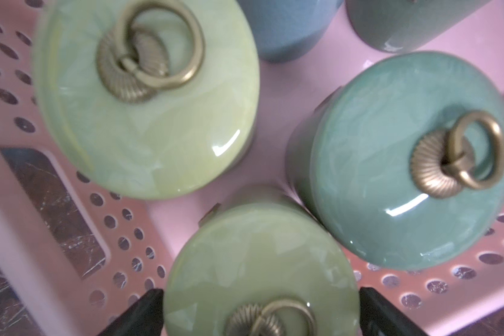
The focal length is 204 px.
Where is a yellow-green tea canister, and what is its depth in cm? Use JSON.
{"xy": [254, 252], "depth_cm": 7.4}
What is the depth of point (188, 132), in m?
0.067
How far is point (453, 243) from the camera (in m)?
0.076
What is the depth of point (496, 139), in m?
0.068
